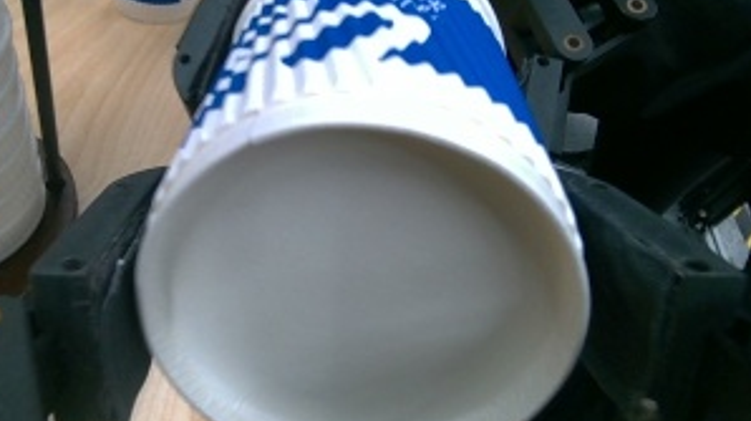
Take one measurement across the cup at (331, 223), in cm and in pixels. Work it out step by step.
Real size ≈ 5.5 cm
Opposite edges: (139, 299), (538, 142)
Size in the image = sqrt((538 - 139)^2 + (299 - 142)^2) = 429 px
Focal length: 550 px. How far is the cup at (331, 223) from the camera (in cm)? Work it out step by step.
Distance from the camera = focal length * real size / size in the image = 550 * 5.5 / 429 = 7.1 cm
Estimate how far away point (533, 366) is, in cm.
7.2
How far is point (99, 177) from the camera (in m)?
0.28
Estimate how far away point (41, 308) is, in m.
0.07
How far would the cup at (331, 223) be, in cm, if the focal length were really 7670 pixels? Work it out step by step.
Distance from the camera = focal length * real size / size in the image = 7670 * 5.5 / 429 = 98.3 cm
